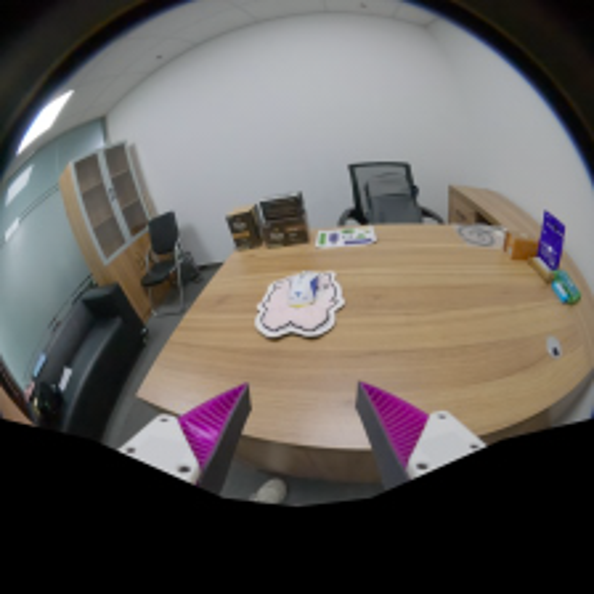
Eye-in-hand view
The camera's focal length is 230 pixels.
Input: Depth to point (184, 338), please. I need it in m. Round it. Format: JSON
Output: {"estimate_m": 0.52}
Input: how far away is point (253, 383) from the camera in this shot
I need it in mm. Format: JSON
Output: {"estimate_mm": 385}
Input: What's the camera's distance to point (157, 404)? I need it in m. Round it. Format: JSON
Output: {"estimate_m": 0.37}
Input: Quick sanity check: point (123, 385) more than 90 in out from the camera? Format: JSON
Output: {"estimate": false}
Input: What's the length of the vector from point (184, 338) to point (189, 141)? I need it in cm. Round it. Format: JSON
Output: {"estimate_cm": 203}
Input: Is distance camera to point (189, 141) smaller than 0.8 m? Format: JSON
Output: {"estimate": false}
